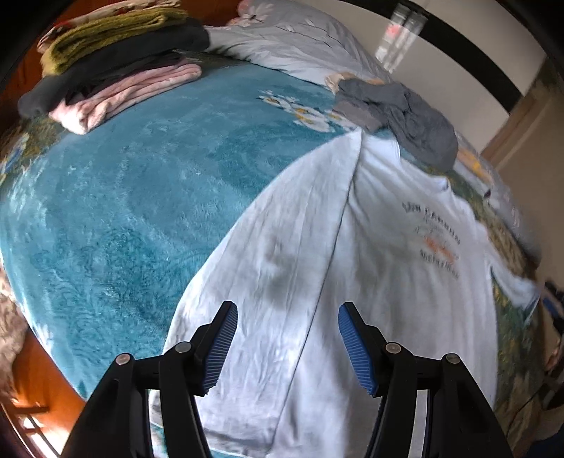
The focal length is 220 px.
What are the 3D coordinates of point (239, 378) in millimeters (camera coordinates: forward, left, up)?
(120, 30, -84)

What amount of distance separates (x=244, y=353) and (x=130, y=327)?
83mm

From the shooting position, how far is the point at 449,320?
183mm

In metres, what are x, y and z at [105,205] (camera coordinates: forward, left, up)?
(0.150, 0.170, 0.040)

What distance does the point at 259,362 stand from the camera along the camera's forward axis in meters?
0.129

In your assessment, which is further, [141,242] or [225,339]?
[141,242]

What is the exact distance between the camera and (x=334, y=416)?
4.50 inches

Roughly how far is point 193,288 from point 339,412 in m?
0.134

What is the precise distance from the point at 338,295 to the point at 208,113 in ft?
1.022

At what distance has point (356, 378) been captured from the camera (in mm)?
132

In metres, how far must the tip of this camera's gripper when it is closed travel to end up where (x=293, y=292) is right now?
0.028

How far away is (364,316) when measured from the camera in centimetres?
16.1

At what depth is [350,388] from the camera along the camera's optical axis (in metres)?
0.127

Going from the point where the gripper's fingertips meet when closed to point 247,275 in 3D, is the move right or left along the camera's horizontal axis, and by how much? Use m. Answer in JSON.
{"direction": "left", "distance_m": 0.027}

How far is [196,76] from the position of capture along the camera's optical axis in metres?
0.333

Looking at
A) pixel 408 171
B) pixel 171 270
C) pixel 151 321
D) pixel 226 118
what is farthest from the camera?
pixel 408 171

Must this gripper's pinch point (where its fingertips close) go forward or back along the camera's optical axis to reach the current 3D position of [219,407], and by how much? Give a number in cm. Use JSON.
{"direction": "back", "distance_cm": 2.5}

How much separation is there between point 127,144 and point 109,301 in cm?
19.8

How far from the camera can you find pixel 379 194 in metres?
0.258

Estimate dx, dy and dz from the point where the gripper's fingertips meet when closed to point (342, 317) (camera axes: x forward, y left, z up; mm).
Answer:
(-25, -30, -1)

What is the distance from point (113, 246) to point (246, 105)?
31.7cm

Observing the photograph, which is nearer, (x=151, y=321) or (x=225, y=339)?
(x=225, y=339)

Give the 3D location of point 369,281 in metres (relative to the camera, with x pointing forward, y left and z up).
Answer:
(0.179, -0.073, -0.029)

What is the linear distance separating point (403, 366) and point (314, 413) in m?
0.091

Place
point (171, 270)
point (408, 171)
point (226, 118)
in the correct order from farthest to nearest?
point (408, 171)
point (226, 118)
point (171, 270)

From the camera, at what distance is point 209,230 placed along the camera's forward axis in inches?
6.68

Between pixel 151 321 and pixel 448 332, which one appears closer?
pixel 151 321
